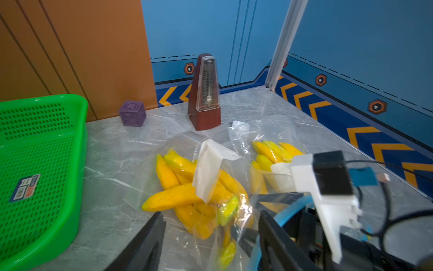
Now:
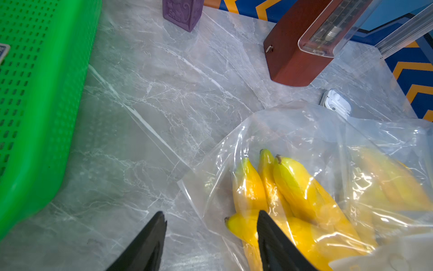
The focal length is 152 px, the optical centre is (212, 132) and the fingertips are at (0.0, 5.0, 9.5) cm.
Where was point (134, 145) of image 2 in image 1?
[116, 196]
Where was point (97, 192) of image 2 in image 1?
[99, 229]
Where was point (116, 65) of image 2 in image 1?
[100, 160]
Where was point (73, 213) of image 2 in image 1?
[86, 245]
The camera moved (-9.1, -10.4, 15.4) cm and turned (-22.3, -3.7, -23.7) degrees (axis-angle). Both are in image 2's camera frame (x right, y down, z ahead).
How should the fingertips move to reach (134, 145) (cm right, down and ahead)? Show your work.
Match in image 1: (116, 196)
Lens distortion: small, but non-square pixels can throw off triangulation
Depth ≈ 19.0 cm
Right of the camera = (x - centre x) · depth / focal length = (134 - 212) · 19.0 / 152 = -9.8 cm
Down from the camera = (y - centre y) · depth / focal length = (145 - 132) · 19.0 / 152 = 1.6 cm
Offset = (right, down, depth) - fingertips = (-9.8, 1.6, 19.0) - (0.0, 5.0, 9.5) = (-9.8, -3.4, 9.5) cm
Would closing now pinch that exact spot? no
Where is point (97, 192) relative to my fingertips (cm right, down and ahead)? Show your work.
Match in image 1: (99, 229)
Lens distortion: small, but non-square pixels can throw off triangulation
Depth ≈ 16.5 cm
Right of the camera ≈ -12.4 cm
Down from the camera ≈ 6.1 cm
Offset = (right, down, depth) - fingertips = (-12.4, 6.1, 16.5) - (0.0, 5.0, 9.5) = (-12.4, 1.1, 7.0) cm
Would closing now pinch that exact spot? no
